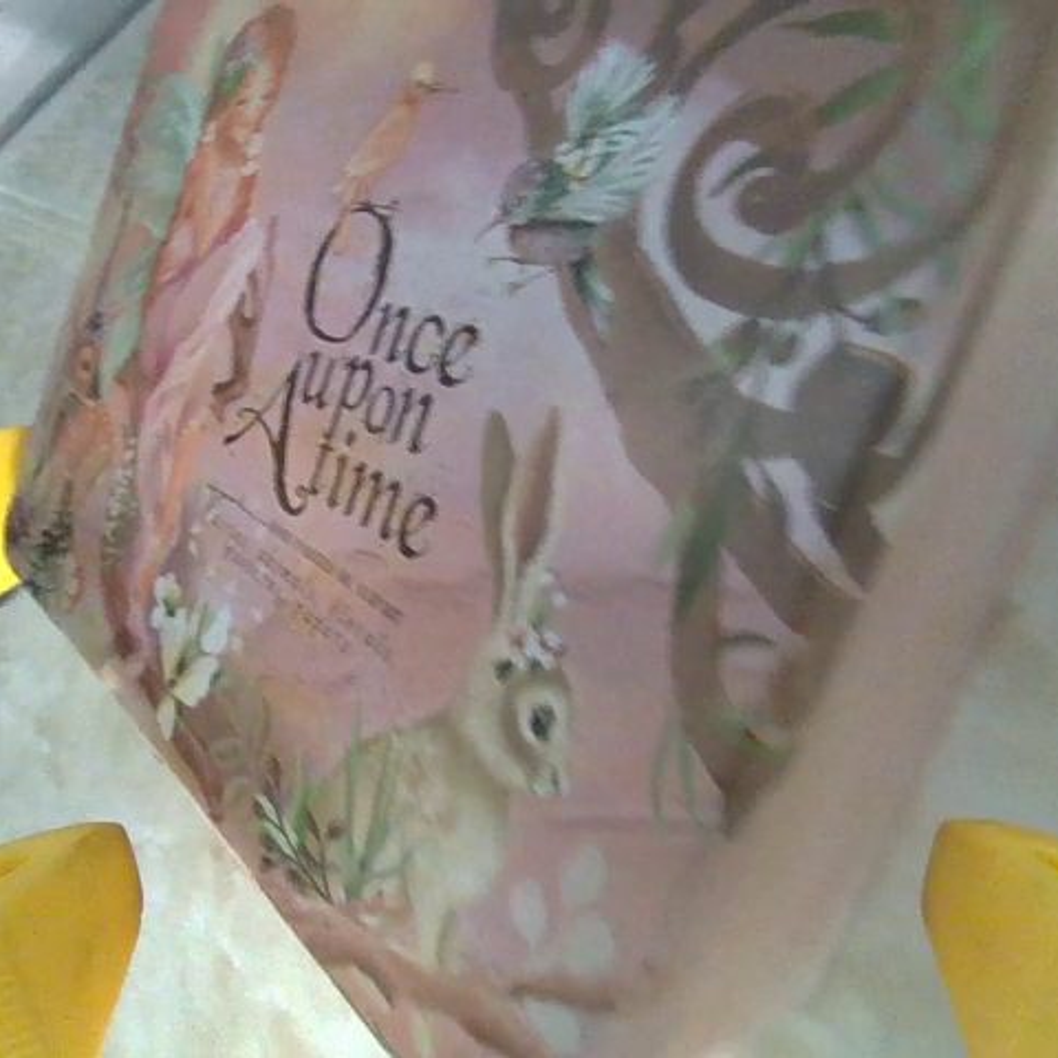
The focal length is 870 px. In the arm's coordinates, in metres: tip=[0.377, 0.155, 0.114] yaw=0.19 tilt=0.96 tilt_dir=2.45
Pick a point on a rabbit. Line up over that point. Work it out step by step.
Rabbit: at (441, 776)
Where the gripper would land: (624, 851)
Offset right in the image ~ -0.033 m
Offset up in the image ~ 0.008 m
Image right, in the arm's axes = (cos(yaw), sin(yaw)) = (cos(0.19), sin(0.19)) = (0.982, 0.189)
Image up, in the arm's axes = (-sin(yaw), cos(yaw)) = (-0.189, 0.982)
Move = offset right * image right + offset up * image up = -0.033 * (0.982, 0.189) + 0.008 * (-0.189, 0.982) = (-0.034, 0.002) m
Goal = tip + move = (0.377, 0.155) + (-0.034, 0.002) = (0.343, 0.157) m
Length of the move = sqrt((-0.034)**2 + 0.002**2) = 0.034 m
Lined up before the move (within 0.02 m)? 0.034 >= 0.02, so no
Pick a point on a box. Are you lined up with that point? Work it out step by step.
Box: at (662, 342)
Where the gripper would land: (624, 851)
Offset right in the image ~ 0.010 m
Offset up in the image ~ 0.063 m
Image right, in the arm's axes = (cos(yaw), sin(yaw)) = (cos(0.19), sin(0.19)) = (0.982, 0.189)
Image up, in the arm's axes = (-sin(yaw), cos(yaw)) = (-0.189, 0.982)
Move = offset right * image right + offset up * image up = 0.010 * (0.982, 0.189) + 0.063 * (-0.189, 0.982) = (-0.002, 0.064) m
Goal = tip + move = (0.377, 0.155) + (-0.002, 0.064) = (0.375, 0.219) m
Length of the move = sqrt((-0.002)**2 + 0.064**2) = 0.064 m
Lined up (within 0.02 m)? 0.064 >= 0.02, so no
